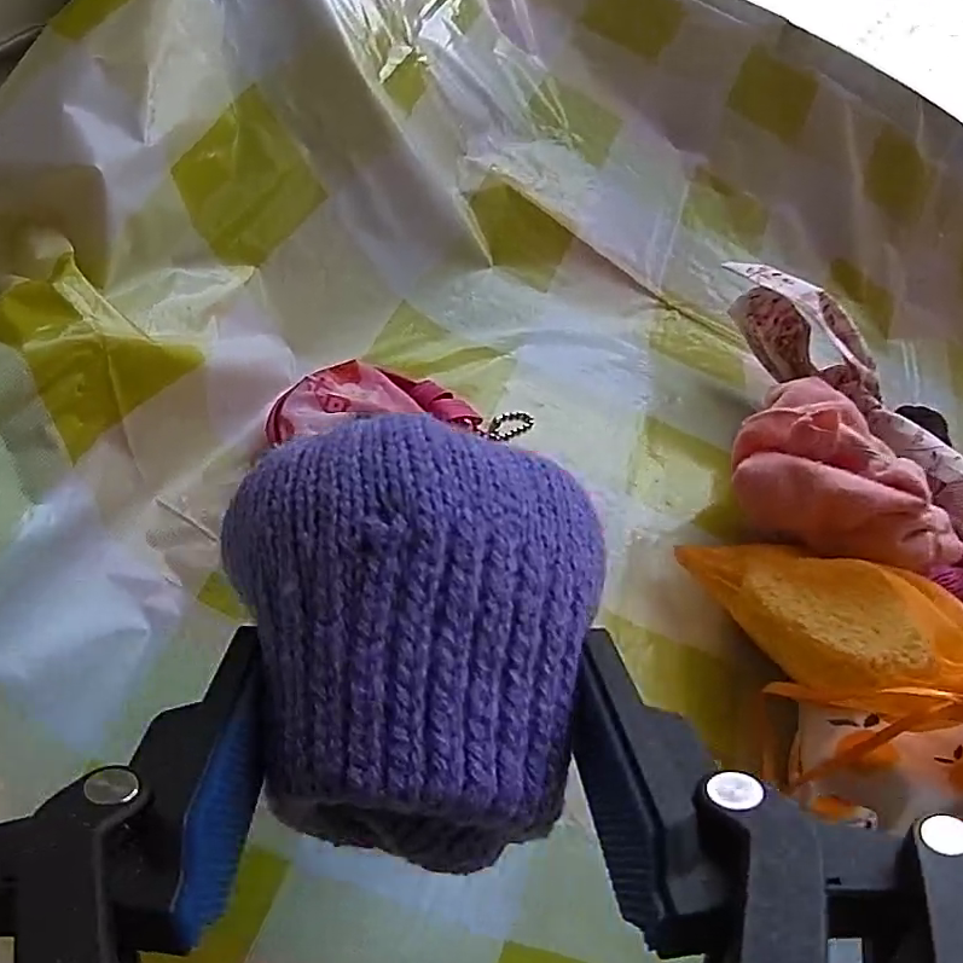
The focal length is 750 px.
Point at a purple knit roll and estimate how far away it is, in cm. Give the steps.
Location: (421, 570)
Opposite edges: (254, 611), (577, 670)
Apparent span = √((577 - 254)² + (670 - 611)²) = 328 px
Actual span ≈ 4.9 cm
Distance from the camera = focal length · actual span / apparent span = 750 · 4.9 / 328 = 11.2 cm
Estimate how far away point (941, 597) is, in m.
0.18
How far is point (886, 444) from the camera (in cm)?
30.5
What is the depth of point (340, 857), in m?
0.16
